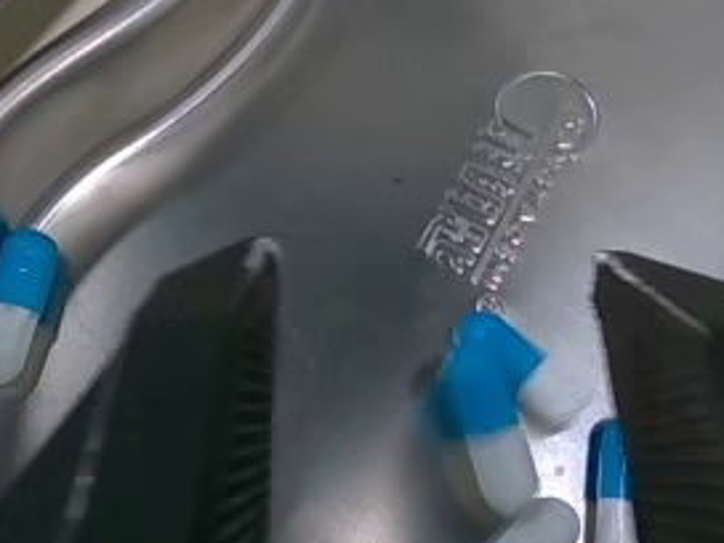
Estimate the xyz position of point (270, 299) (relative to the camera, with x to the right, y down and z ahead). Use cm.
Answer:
(-0.8, 0.2, 9.3)

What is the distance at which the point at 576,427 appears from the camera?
14.3 cm

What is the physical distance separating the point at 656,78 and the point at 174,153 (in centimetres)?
7.6

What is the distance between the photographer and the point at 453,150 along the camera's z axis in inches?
6.13

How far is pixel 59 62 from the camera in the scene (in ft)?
0.436

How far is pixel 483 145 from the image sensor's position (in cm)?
15.6

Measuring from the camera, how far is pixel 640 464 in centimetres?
8.9

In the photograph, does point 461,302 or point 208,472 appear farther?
point 461,302

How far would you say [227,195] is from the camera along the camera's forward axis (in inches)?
5.89

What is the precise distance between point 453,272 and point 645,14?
5.6 centimetres

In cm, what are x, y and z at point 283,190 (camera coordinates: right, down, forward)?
(-1.1, -1.2, 15.1)

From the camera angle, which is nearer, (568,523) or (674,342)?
(674,342)

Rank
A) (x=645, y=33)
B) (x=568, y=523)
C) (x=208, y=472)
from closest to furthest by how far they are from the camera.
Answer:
(x=208, y=472), (x=568, y=523), (x=645, y=33)

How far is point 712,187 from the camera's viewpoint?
157mm

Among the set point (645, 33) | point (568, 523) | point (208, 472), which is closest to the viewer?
point (208, 472)

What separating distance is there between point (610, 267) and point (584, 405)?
0.053 metres

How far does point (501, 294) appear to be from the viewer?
0.488 feet

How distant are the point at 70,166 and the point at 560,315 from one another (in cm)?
7.2

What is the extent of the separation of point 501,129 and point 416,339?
3.6 centimetres

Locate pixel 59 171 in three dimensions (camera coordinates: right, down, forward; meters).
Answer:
(-0.041, -0.014, 0.141)

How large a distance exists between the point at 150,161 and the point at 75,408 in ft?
0.278

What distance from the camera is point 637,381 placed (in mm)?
90

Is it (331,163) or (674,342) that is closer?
(674,342)
